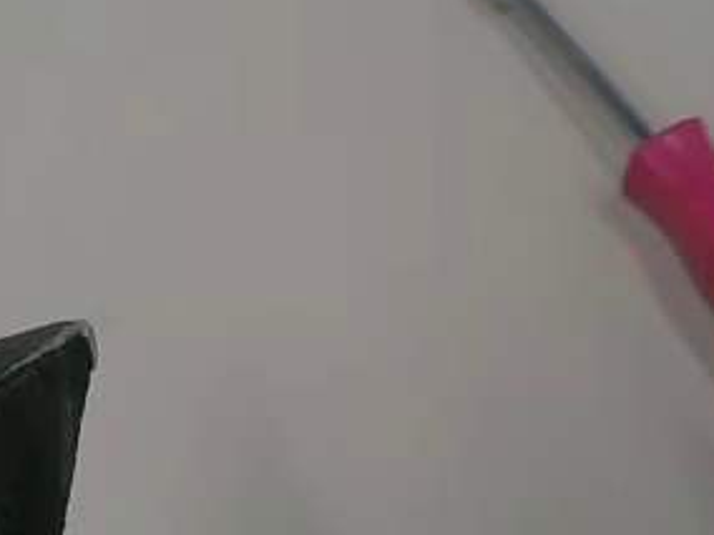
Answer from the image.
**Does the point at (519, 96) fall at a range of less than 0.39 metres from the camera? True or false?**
True

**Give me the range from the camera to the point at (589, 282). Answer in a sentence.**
From the lens, the point at (589, 282) is about 0.207 metres away.

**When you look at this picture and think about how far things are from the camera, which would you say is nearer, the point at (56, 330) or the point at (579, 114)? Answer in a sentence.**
Checking the point at (56, 330) against the point at (579, 114), the one with less depth is the point at (56, 330).

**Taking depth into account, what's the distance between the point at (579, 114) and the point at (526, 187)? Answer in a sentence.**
Measured in 3D, the distance from the point at (579, 114) to the point at (526, 187) is 0.023 metres.

